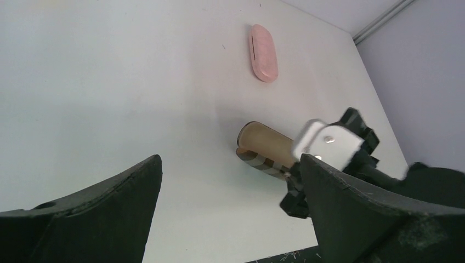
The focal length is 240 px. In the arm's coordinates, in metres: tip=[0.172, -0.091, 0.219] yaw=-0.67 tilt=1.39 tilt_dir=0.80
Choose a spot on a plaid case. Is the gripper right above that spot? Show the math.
Plaid case: pixel (260, 163)
Where the gripper would land: (153, 211)
Offset right in the image: about 0.145 m
Offset up in the image: about 0.080 m
Image right, in the arm's axes = (cos(yaw), sin(yaw)) = (cos(-0.67), sin(-0.67)) = (0.784, -0.621)
Image up, in the arm's axes = (-sin(yaw), cos(yaw)) = (0.621, 0.784)
Move = offset right * image right + offset up * image up = 0.145 * (0.784, -0.621) + 0.080 * (0.621, 0.784) = (0.163, -0.027) m
New position = tip + move = (0.172, -0.091) + (0.163, -0.027) = (0.335, -0.118) m
Distance to move = sqrt(0.163^2 + (-0.027)^2) = 0.165 m
Lined up (within 0.02 m)? 0.165 >= 0.02, so no
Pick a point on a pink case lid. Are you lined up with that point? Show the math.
Pink case lid: pixel (264, 58)
Where the gripper would land: (153, 211)
Offset right in the image: about 0.180 m
Offset up in the image: about 0.334 m
Image right, in the arm's axes = (cos(yaw), sin(yaw)) = (cos(-0.67), sin(-0.67)) = (0.784, -0.621)
Image up, in the arm's axes = (-sin(yaw), cos(yaw)) = (0.621, 0.784)
Move = offset right * image right + offset up * image up = 0.180 * (0.784, -0.621) + 0.334 * (0.621, 0.784) = (0.349, 0.150) m
New position = tip + move = (0.172, -0.091) + (0.349, 0.150) = (0.521, 0.059) m
Distance to move = sqrt(0.349^2 + 0.150^2) = 0.380 m
Lined up (within 0.02 m)? 0.380 >= 0.02, so no
